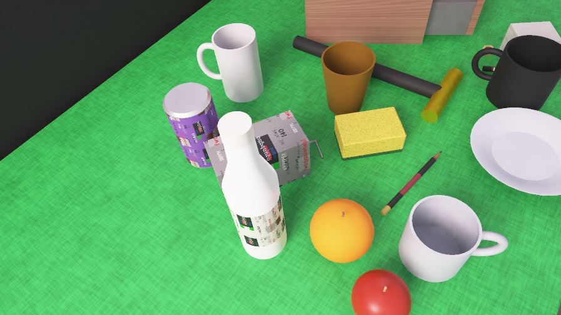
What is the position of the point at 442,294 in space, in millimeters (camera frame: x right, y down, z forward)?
(192, 162, 464)

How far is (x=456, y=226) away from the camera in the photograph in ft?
1.575

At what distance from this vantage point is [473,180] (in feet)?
1.811

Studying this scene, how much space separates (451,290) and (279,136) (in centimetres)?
28.3

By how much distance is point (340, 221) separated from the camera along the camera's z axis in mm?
452

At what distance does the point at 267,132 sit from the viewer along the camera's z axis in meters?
0.530

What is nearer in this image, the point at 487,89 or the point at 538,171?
the point at 538,171

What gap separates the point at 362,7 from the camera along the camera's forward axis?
0.690 meters

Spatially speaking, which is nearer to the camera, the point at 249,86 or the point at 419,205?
the point at 419,205

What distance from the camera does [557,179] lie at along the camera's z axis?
53.3 centimetres

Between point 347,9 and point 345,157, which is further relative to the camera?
point 347,9

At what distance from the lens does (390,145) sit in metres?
0.575

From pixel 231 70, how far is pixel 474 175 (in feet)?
1.300

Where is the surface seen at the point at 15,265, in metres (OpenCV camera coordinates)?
(-0.359, 0.147, 0.530)

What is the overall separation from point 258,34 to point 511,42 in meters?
0.447

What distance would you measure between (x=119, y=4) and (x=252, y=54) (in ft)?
0.974

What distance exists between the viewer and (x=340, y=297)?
0.472 m
